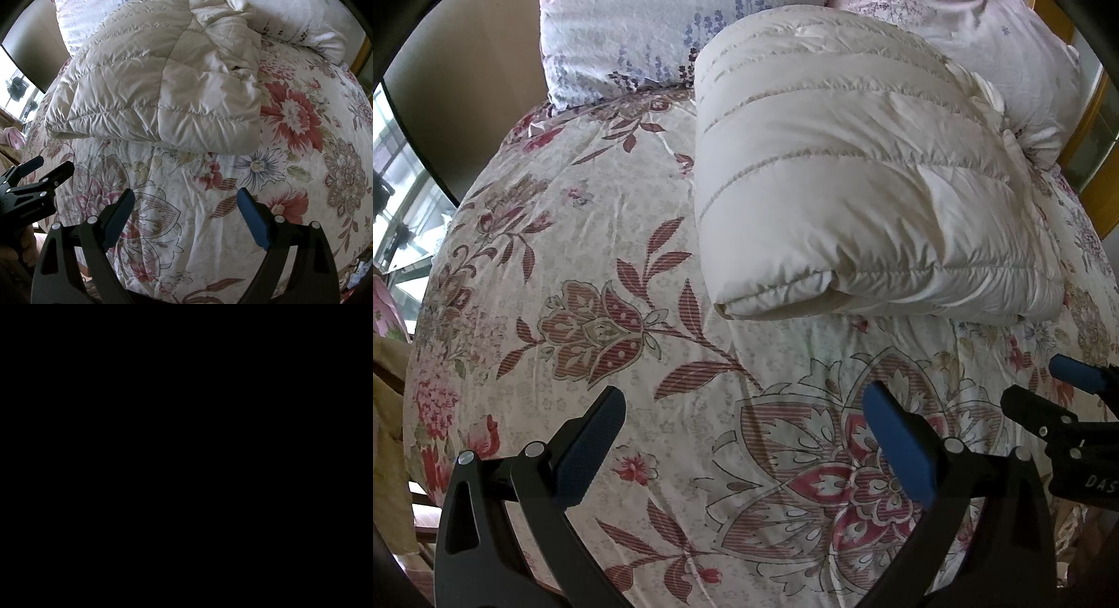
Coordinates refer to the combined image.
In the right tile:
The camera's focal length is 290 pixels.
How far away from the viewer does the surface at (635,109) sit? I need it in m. ~0.253 m.
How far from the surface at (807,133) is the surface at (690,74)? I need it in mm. ~272 mm.
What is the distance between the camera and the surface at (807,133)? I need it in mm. ~91 mm.
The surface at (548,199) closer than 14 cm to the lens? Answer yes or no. No.
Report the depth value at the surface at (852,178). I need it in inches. ~3.3 in.
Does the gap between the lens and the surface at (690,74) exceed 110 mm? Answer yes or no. Yes.
